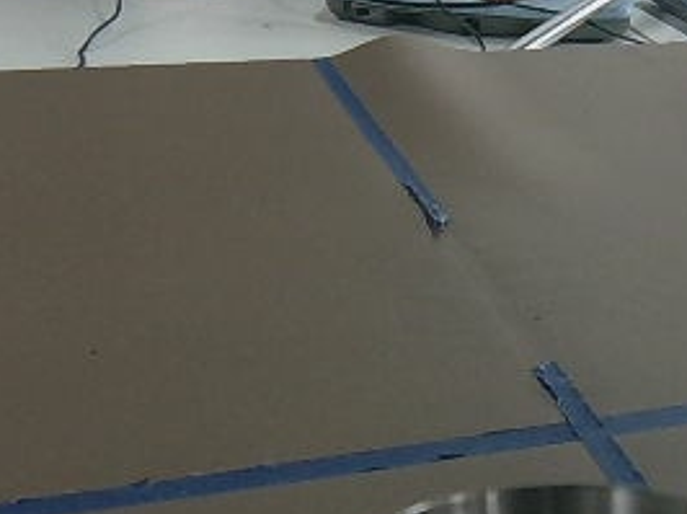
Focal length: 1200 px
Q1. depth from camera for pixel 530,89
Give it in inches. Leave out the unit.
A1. 26.5

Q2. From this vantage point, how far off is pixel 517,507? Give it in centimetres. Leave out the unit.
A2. 20.1

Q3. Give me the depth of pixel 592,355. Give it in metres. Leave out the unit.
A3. 0.405

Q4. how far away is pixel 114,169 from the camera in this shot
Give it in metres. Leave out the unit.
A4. 0.557

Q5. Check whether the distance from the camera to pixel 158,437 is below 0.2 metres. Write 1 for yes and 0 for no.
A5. 0

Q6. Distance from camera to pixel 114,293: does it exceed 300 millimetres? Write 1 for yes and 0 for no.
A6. 1

